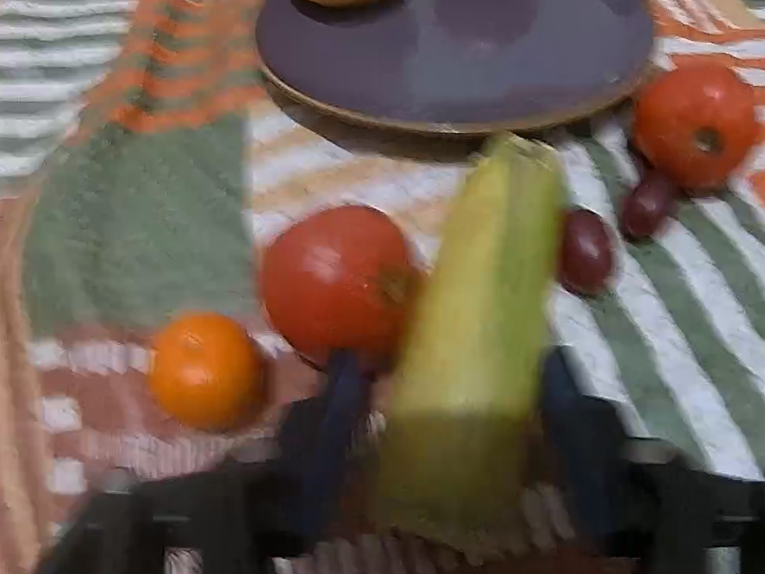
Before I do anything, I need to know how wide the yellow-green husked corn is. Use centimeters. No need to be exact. 3 cm
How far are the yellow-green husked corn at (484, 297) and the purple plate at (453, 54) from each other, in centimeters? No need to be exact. 13 cm
